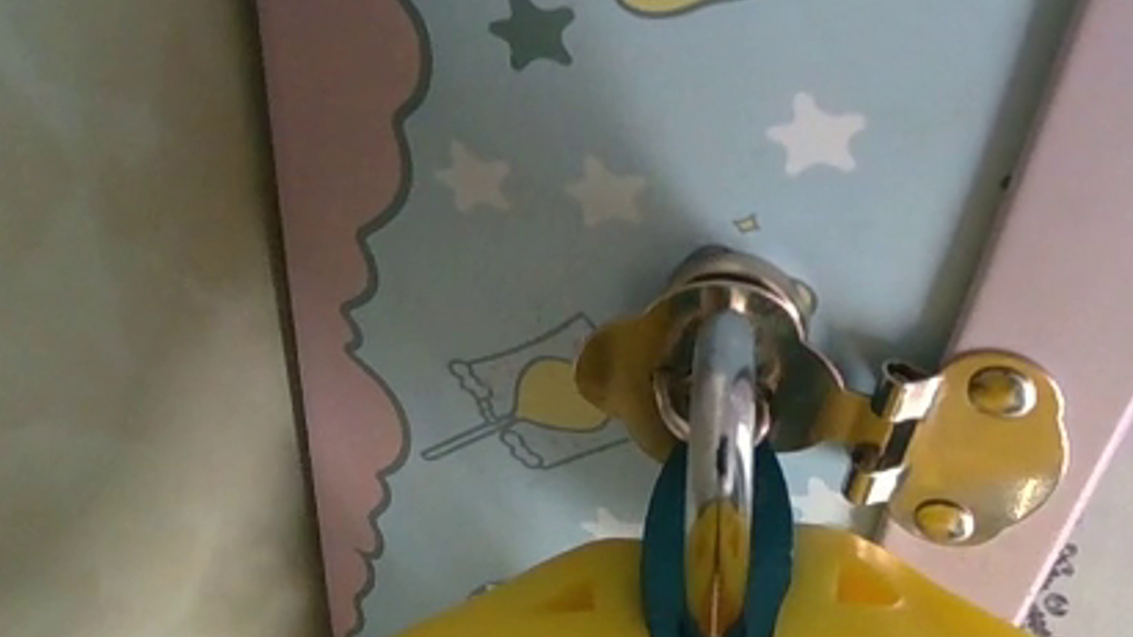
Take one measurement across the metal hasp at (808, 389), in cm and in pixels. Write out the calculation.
Physical size: about 4.2 cm
Edge pixels: (605, 328), (1064, 466)
Apparent size = sqrt((1064 - 605)^2 + (466 - 328)^2) = 479 px
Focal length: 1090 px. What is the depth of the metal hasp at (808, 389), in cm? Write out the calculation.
Depth = focal length * physical size / apparent size = 1090 * 4.2 / 479 = 9.6 cm
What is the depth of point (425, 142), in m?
0.092
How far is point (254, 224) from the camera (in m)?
0.101
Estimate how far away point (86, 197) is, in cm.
7.8
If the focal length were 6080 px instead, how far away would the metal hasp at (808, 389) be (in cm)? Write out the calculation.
Depth = focal length * physical size / apparent size = 6080 * 4.2 / 479 = 53.3 cm
